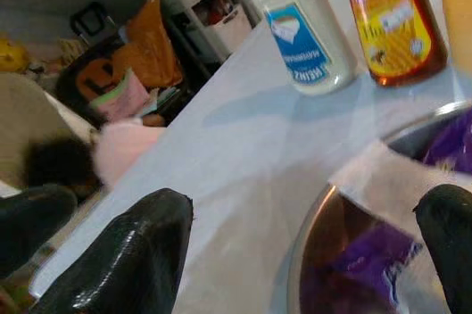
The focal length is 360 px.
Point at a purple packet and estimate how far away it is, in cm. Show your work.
Pixel: (377, 256)
Edges: (364, 284), (399, 230)
Size in the image = √((399 − 364)² + (284 − 230)²) = 64 px
Physical size ≈ 2.6 cm
Distance = focal length × physical size ÷ size in the image = 360 × 2.6 ÷ 64 = 14.6 cm
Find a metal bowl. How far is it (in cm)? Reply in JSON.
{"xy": [334, 221], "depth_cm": 17.6}
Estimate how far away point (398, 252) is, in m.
0.136
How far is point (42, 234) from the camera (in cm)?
15.0
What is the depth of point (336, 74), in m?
0.296
